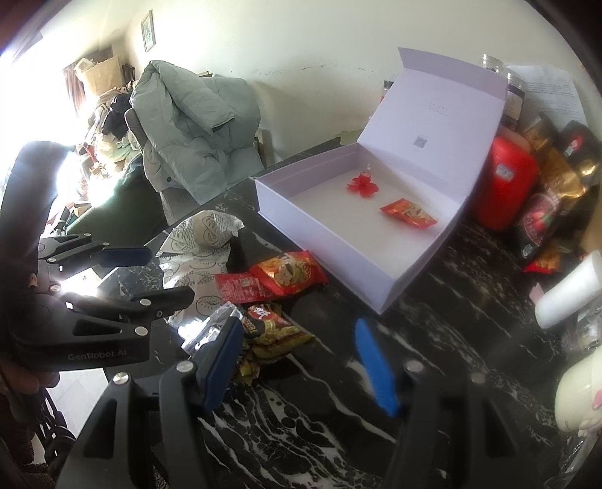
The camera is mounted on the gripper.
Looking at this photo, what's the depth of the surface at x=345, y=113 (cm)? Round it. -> 60
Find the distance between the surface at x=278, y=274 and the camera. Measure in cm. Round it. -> 23
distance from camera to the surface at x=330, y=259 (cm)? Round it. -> 25
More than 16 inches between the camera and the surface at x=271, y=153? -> Yep.
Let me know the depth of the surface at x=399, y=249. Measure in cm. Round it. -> 28
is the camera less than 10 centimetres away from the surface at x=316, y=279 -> Nope.
